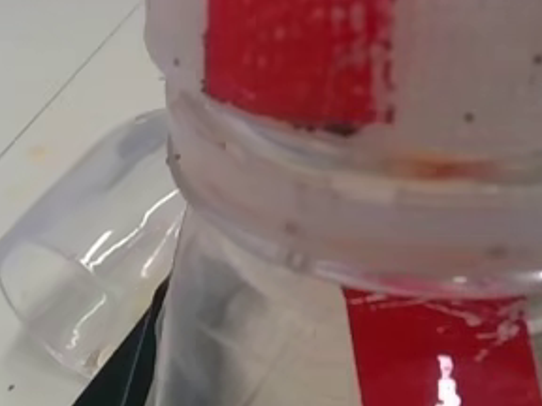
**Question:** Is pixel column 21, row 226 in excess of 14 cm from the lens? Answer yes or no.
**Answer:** yes

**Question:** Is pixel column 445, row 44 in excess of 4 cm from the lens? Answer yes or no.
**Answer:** yes

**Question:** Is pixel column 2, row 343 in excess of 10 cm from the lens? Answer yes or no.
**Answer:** yes

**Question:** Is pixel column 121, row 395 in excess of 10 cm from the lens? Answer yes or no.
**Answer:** no

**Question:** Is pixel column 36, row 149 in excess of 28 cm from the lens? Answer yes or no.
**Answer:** yes

